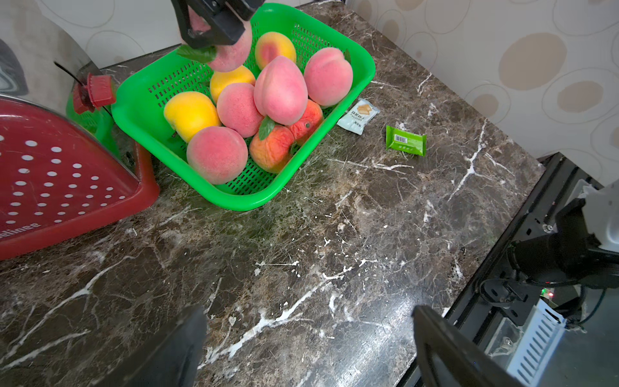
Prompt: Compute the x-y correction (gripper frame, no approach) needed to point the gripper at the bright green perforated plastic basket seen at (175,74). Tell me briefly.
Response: Shift 20.7 cm to the left and 8.8 cm up.

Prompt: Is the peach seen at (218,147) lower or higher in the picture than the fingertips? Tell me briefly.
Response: In the picture, the peach seen at (218,147) appears higher than the fingertips.

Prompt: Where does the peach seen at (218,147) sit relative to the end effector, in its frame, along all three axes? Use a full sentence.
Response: Move the gripper 11.9 cm to the left, 0.7 cm up and 22.1 cm forward.

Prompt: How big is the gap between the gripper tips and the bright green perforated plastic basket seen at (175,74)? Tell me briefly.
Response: 39.1 cm from the fingertips.

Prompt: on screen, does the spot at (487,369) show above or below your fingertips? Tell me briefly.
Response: The spot at (487,369) appears below the fingertips in the image.

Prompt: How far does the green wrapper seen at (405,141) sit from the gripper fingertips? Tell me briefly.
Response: 41.5 cm away.

